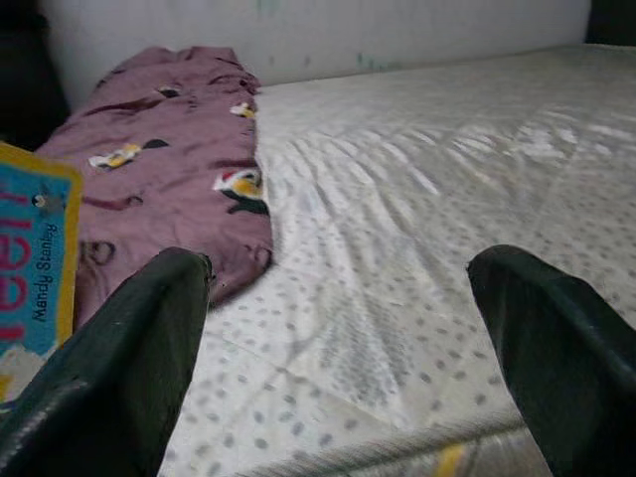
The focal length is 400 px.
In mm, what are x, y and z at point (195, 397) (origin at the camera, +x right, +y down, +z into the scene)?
(-80, 106, 261)

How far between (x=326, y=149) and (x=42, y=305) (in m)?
0.51

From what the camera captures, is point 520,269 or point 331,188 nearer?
point 520,269

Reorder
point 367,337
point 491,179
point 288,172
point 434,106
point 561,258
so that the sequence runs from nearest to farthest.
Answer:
point 367,337, point 561,258, point 491,179, point 288,172, point 434,106

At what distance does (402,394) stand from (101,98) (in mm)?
1098

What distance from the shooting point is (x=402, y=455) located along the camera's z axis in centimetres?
22.0

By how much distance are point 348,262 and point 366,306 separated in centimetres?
6.7

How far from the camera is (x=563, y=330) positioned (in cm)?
6.8

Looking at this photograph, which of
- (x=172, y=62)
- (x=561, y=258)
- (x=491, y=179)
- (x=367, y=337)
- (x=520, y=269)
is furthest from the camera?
(x=172, y=62)

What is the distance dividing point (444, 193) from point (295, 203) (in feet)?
0.61

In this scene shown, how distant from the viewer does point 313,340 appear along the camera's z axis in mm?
296

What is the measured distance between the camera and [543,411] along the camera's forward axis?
7.6 centimetres

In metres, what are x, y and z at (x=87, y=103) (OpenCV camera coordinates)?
(-0.593, -0.335, 1.038)

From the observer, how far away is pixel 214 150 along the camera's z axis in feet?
2.19

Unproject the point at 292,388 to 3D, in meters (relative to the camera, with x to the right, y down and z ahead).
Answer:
(-0.017, 0.100, 0.261)

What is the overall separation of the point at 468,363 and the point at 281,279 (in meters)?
0.17

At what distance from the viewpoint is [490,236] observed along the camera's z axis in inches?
15.88

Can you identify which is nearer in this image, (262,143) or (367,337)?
(367,337)

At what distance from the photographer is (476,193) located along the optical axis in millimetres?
493

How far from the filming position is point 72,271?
0.29 m

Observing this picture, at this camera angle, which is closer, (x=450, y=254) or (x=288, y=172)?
(x=450, y=254)

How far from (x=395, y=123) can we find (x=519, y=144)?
246 millimetres

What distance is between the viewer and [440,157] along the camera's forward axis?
61.0cm
